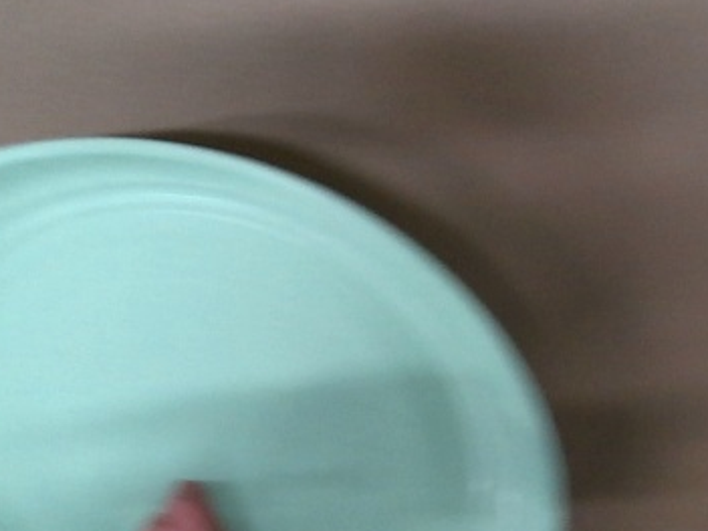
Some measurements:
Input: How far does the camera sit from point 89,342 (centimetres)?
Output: 21.2
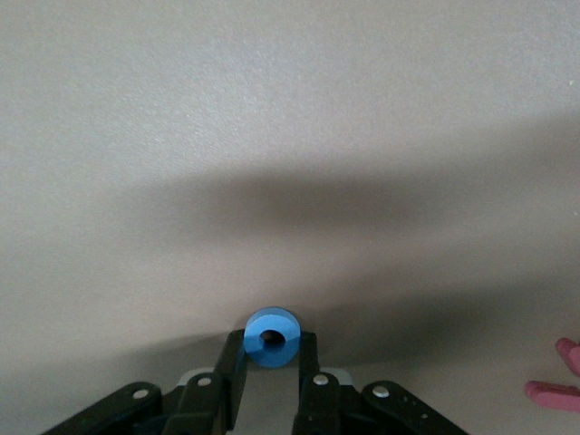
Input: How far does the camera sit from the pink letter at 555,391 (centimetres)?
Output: 16.5
